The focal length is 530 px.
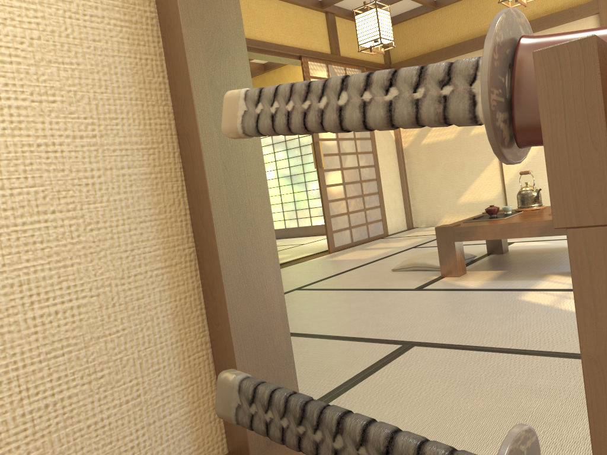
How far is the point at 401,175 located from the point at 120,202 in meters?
6.83

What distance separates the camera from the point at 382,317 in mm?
2777

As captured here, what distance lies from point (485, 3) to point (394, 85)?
720 cm

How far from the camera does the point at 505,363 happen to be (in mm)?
1870

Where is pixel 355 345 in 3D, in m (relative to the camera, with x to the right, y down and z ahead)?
(0.23, 0.53, 2.35)

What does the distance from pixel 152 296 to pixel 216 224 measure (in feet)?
0.67

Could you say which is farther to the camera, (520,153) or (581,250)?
(520,153)

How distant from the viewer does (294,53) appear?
5898 mm

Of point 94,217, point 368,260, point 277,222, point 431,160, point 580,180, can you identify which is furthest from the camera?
point 277,222

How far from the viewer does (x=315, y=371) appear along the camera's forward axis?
209 cm

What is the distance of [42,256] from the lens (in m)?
0.94

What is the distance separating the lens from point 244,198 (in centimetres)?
122

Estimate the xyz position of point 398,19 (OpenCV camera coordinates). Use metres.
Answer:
(1.32, -2.89, 7.31)

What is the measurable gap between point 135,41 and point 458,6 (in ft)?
21.9

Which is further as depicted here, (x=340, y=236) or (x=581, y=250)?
(x=340, y=236)

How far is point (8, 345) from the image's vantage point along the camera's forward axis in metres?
0.88

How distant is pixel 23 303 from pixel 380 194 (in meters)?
6.29

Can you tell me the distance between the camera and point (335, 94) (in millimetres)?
366

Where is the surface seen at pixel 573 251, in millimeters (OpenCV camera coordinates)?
(95, 8, 185)

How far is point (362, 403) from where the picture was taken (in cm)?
171

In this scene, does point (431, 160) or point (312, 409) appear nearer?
point (312, 409)

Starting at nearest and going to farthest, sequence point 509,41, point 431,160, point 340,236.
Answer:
1. point 509,41
2. point 340,236
3. point 431,160

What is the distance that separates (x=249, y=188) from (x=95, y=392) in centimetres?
54
